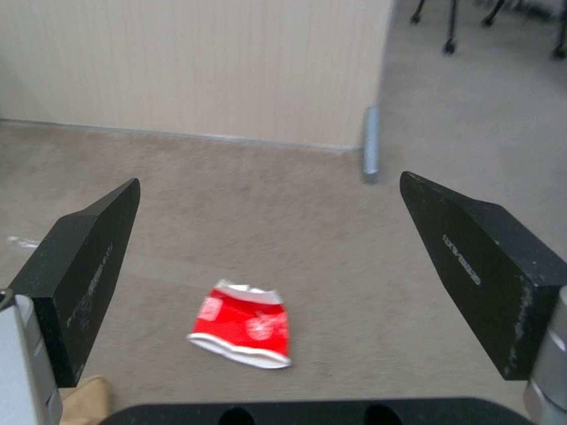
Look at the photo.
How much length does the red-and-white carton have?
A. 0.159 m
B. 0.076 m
A
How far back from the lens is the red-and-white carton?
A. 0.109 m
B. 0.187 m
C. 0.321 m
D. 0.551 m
D
